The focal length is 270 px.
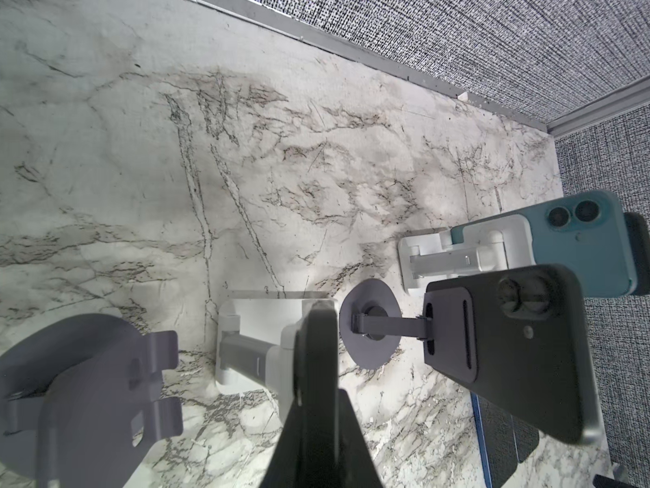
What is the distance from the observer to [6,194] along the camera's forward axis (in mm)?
156

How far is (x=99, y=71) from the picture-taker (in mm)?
190

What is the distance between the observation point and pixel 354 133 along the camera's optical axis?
312mm

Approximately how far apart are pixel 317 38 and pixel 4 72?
274 mm

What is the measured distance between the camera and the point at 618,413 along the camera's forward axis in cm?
61.4

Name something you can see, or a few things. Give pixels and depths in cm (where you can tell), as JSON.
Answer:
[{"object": "white stand", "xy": [250, 338]}, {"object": "empty purple round stand", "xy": [76, 380], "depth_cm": 9.7}, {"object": "silver stand", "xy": [518, 241], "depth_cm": 23.9}, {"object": "phone", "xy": [315, 360], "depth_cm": 6.1}]

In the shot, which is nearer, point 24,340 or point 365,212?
point 24,340

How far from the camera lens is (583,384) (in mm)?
109

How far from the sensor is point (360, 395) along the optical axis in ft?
0.881

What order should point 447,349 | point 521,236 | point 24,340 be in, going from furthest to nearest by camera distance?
point 521,236
point 447,349
point 24,340

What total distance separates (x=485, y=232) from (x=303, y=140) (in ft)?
0.633

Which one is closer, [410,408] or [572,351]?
[572,351]

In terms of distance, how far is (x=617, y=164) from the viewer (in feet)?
1.990

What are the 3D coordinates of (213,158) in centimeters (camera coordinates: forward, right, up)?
(22.4, -9.2, 6.5)

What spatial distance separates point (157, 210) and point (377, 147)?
24.2 cm

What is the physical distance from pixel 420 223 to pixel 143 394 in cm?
31.9

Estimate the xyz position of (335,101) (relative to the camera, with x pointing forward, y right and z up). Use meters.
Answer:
(0.303, 0.011, 0.146)

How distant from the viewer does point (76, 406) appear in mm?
96
